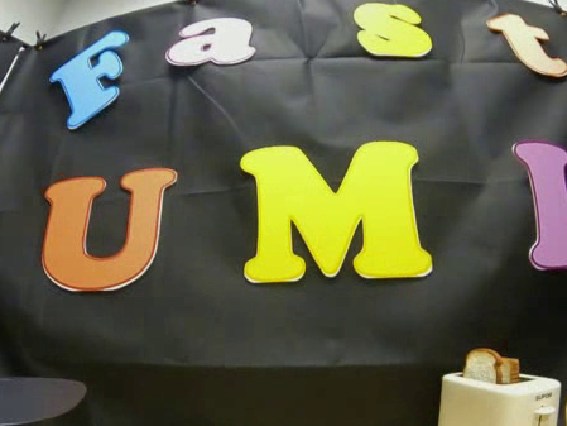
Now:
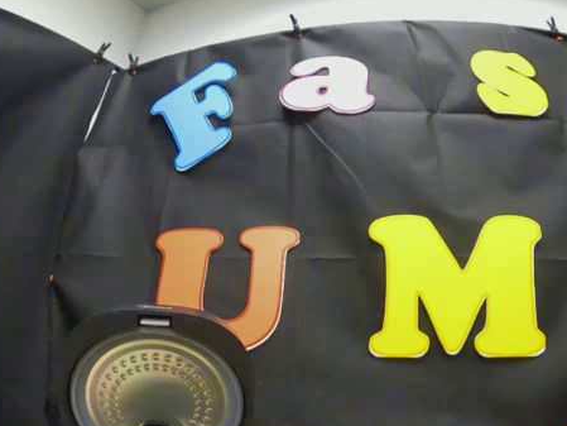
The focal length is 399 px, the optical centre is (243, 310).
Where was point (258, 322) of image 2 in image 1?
[136, 258]
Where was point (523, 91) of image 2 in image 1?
[405, 36]
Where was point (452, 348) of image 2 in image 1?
[330, 270]
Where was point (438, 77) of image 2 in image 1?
[320, 28]
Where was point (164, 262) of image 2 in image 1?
[52, 210]
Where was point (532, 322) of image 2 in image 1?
[414, 242]
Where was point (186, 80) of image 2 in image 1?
[84, 49]
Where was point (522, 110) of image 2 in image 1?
[403, 52]
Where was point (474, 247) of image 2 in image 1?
[346, 171]
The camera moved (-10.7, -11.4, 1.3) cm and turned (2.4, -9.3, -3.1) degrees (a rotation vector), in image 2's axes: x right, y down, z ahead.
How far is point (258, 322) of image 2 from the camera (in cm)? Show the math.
Same point in image 1: (136, 258)
Lens distortion: too large to triangulate
Depth ~ 77.7 cm
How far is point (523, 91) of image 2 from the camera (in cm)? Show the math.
Same point in image 1: (405, 36)
Lens distortion: too large to triangulate
Depth ~ 59.0 cm
